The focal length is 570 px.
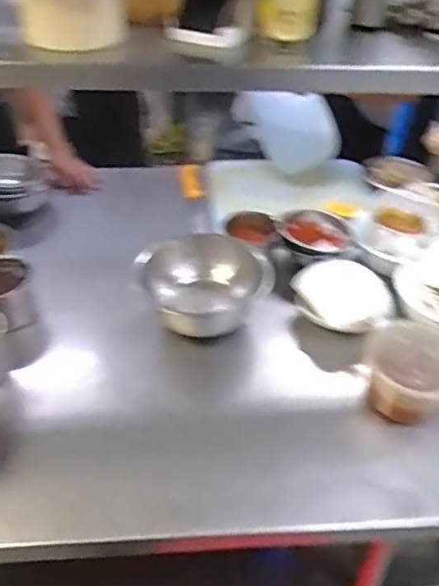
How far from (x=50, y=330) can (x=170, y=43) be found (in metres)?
0.57

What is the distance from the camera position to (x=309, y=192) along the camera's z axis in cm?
142.5

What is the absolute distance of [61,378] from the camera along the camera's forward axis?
112.2 centimetres

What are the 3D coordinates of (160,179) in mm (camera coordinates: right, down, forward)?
(-158, -301, 1507)

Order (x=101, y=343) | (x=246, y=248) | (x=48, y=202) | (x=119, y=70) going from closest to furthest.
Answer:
(x=119, y=70) < (x=246, y=248) < (x=101, y=343) < (x=48, y=202)

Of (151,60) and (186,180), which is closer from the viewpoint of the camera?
(151,60)

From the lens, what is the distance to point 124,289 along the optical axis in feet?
3.56

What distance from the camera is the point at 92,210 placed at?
1.45 meters

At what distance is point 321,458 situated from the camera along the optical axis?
0.90m

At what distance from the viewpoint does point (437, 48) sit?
35.08 inches

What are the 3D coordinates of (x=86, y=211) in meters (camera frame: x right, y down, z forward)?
(-0.337, -0.206, 1.444)

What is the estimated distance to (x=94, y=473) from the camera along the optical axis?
869 millimetres

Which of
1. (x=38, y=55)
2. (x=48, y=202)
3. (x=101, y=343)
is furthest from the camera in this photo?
(x=48, y=202)

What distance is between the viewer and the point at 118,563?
94.7cm

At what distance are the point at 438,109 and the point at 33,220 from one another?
187.3 centimetres

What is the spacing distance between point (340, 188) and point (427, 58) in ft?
1.78

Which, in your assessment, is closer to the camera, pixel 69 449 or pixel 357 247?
pixel 69 449

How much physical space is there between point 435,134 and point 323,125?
290mm

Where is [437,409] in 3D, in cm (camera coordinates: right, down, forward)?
(34.7, 18.5, 90.1)

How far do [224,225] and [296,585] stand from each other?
0.67 meters

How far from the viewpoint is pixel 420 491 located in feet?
2.84

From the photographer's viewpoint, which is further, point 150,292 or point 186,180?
point 186,180

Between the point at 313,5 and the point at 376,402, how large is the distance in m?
0.61
